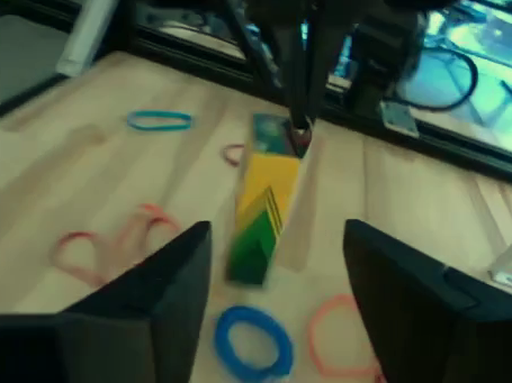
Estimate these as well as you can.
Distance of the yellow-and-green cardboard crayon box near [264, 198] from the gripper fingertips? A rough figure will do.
102 mm
